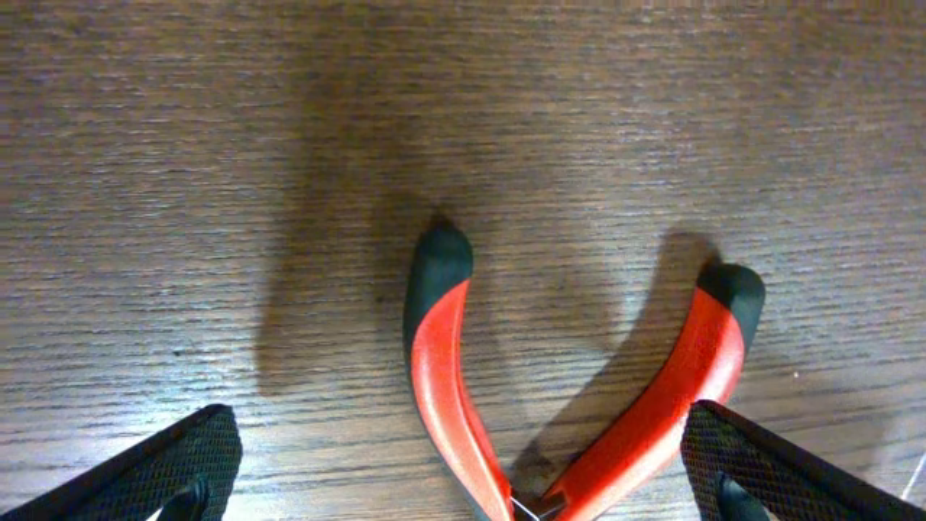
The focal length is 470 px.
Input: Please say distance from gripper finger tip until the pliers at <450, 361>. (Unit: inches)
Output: 0.6 inches away.
